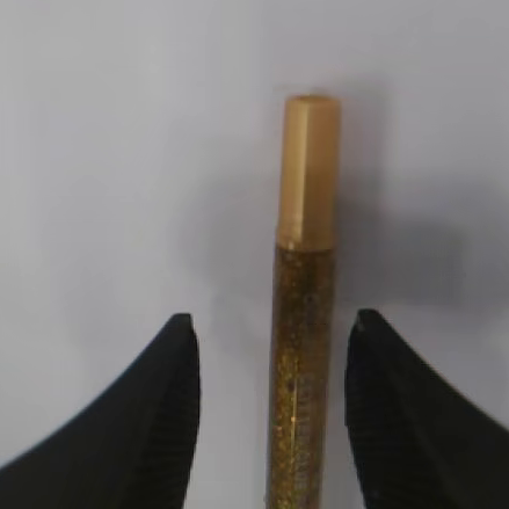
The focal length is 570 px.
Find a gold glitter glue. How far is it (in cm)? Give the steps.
Position in the image: (302, 371)
Endpoints: (272, 300), (332, 303)
Size in pixels = √((332 - 272)² + (303 - 300)²) = 60 px
Real size ≈ 1.4 cm
Depth = focal length · real size / size in pixels = 570 · 1.4 / 60 = 13.3 cm
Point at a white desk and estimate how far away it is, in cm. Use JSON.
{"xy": [41, 128], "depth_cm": 14.0}
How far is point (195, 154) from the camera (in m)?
0.14
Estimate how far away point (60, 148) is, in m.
0.14
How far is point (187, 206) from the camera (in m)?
0.14
